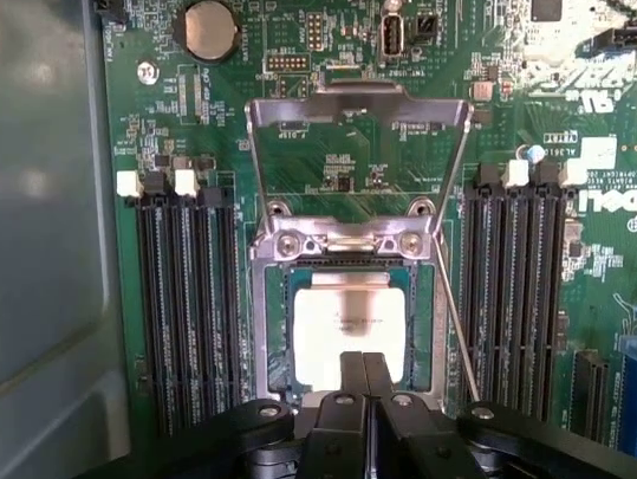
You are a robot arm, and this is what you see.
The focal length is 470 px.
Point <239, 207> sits 7.0 inches from the camera.
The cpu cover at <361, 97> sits 4.6 inches from the camera.
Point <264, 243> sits 6.9 inches from the camera.
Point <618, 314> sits 7.2 inches from the camera.
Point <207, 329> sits 7.2 inches from the camera.
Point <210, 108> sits 6.8 inches from the camera.
